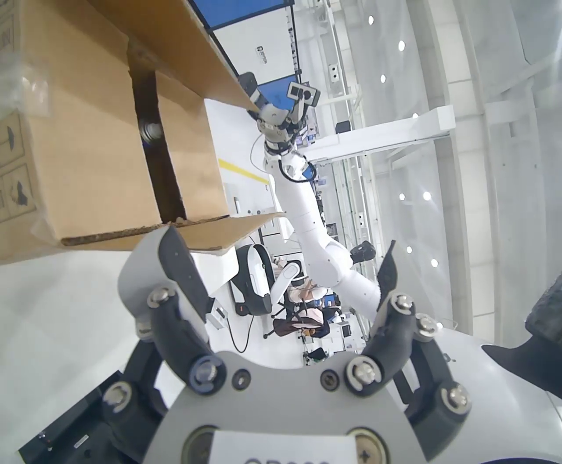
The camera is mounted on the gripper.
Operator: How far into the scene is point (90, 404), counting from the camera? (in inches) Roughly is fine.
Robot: 10 in
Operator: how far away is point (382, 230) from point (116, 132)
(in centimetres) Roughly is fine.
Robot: 696 cm
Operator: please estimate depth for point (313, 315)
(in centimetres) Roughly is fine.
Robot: 283 cm
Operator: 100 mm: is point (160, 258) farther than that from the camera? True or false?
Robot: false
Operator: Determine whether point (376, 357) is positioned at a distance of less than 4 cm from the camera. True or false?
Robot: false
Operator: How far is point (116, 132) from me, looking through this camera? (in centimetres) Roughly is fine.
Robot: 19 cm
